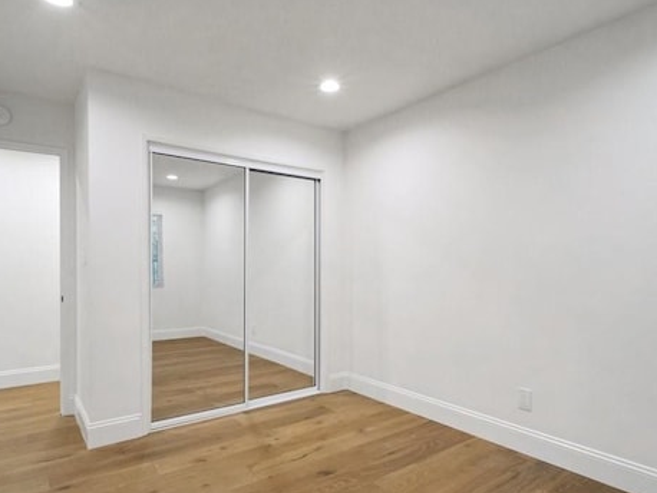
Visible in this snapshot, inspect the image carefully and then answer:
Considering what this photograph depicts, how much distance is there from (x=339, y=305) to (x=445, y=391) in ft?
4.44

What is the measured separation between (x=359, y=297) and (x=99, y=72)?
9.02 ft

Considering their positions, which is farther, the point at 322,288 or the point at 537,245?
the point at 322,288

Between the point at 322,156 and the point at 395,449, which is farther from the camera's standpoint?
the point at 322,156

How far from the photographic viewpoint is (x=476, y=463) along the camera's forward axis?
2581mm

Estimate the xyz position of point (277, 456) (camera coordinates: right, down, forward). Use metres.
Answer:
(-0.33, 1.35, 2.71)

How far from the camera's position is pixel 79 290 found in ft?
10.8

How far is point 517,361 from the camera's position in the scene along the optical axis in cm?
279

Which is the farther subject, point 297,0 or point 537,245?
point 537,245

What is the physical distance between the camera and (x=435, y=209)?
3422 mm

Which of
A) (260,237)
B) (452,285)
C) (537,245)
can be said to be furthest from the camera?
(260,237)

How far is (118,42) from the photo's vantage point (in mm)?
2684

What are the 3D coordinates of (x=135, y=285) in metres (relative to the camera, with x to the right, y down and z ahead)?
(-1.37, 0.29, 3.09)

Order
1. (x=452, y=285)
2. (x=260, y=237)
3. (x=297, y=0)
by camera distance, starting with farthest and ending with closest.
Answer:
(x=260, y=237)
(x=452, y=285)
(x=297, y=0)

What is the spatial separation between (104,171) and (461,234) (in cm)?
257

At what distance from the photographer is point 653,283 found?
2.21 metres

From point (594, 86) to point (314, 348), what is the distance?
304cm

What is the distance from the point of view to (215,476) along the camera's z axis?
2.45 m

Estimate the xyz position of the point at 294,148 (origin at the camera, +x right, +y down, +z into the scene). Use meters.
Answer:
(-0.31, -0.89, 4.01)

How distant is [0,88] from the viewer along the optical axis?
335 cm

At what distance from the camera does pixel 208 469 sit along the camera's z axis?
254 cm

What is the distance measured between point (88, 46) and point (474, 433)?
3.60m

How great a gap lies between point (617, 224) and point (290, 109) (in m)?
2.60
